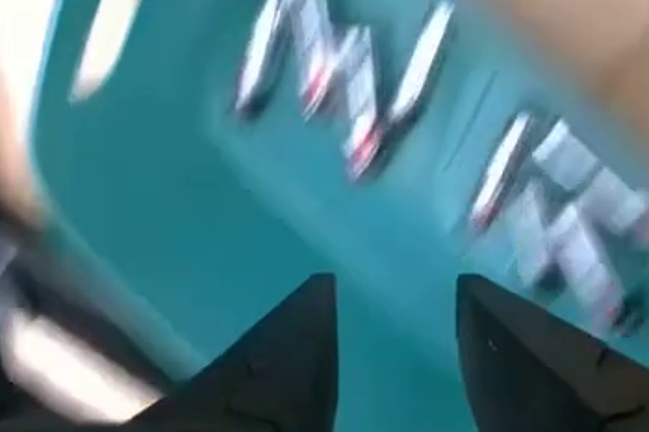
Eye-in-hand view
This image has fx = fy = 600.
Could you estimate the x, y, z coordinates of the silvery battery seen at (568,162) relative to the camera? I'd like them in meters, and the axes are x right, y up, z backward.
0.071, 0.013, -0.190
